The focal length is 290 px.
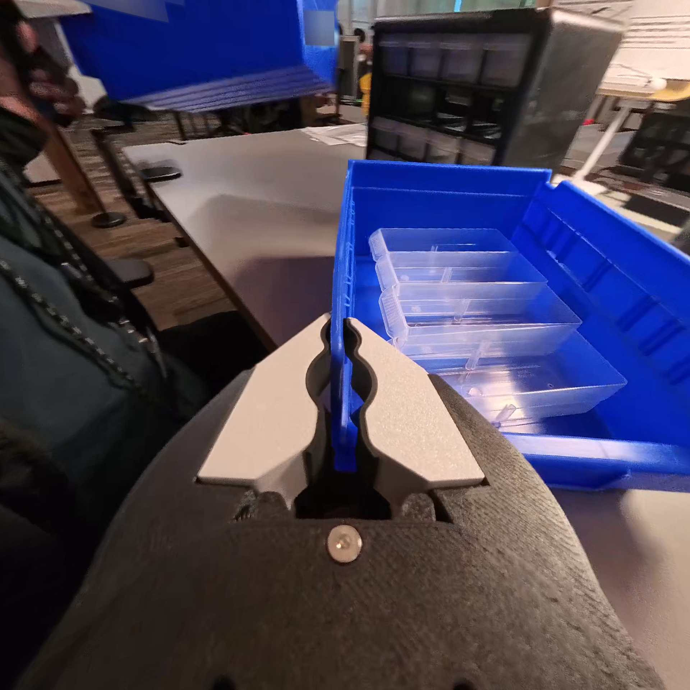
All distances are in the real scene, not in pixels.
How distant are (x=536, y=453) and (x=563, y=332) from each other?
145 mm

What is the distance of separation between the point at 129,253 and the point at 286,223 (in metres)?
2.116

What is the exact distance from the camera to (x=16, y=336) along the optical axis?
17.0 centimetres

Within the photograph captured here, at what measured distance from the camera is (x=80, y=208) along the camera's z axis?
240.0cm

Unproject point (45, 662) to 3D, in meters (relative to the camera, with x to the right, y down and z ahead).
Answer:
(-0.042, 0.045, 0.041)

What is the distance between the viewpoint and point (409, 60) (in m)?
0.391

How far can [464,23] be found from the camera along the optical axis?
318mm

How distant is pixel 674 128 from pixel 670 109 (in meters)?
0.087

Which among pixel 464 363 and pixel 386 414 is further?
pixel 464 363

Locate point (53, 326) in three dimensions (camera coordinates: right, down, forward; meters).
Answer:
(-0.197, -0.012, 0.196)

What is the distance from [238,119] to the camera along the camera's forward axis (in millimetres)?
3374

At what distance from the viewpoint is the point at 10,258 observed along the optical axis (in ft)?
0.623

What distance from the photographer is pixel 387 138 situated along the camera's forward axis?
0.477 metres

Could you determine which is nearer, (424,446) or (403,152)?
(424,446)

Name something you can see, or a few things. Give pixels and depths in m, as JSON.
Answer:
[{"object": "black cabinet", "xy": [459, 86], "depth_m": 0.355}, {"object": "grey table", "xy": [242, 209], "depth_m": 0.464}]

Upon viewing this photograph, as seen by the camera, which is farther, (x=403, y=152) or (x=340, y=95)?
(x=340, y=95)

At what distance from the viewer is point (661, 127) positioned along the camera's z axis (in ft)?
4.471

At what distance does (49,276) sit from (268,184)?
0.421 metres
